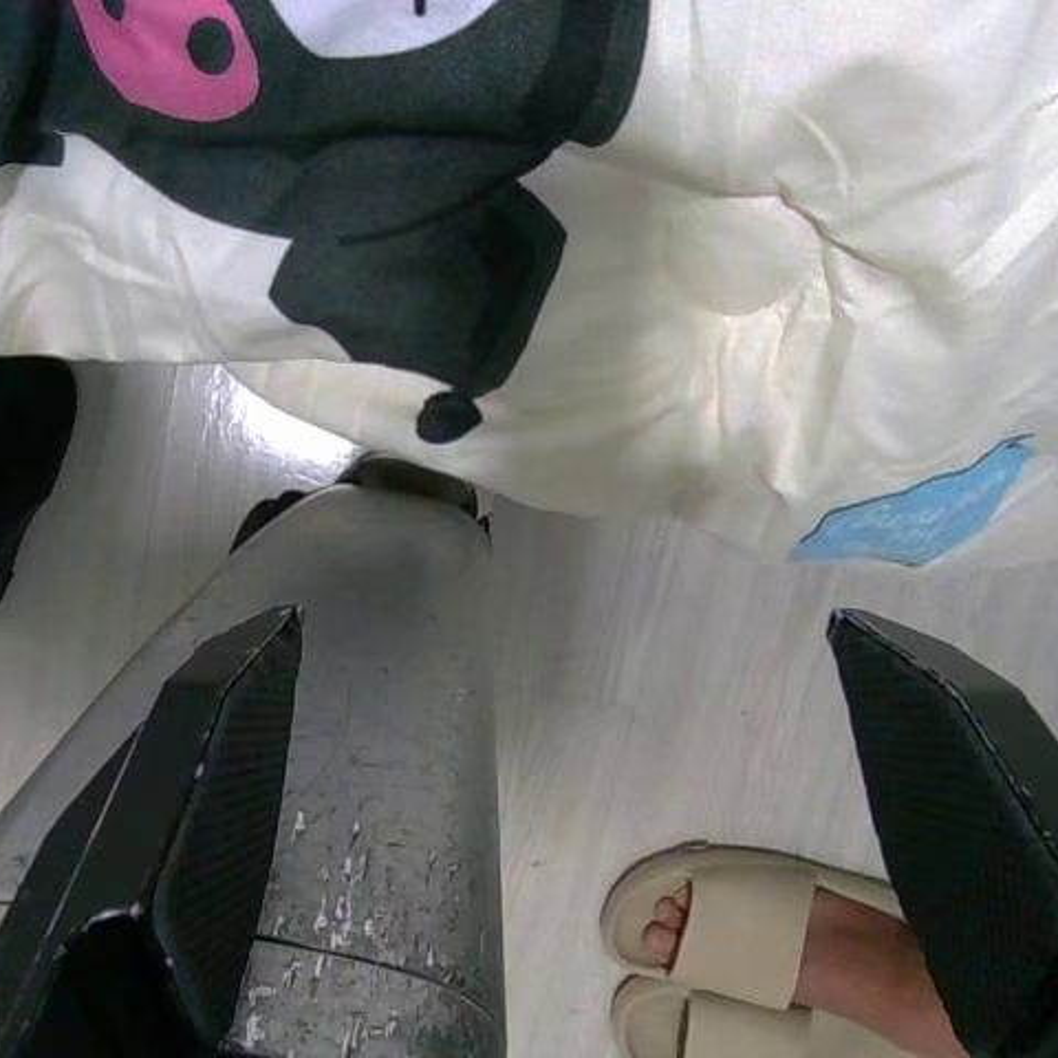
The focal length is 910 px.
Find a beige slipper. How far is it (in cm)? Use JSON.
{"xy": [750, 893], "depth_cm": 68.1}
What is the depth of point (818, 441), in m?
0.26
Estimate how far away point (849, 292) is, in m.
0.23
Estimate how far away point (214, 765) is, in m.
0.08
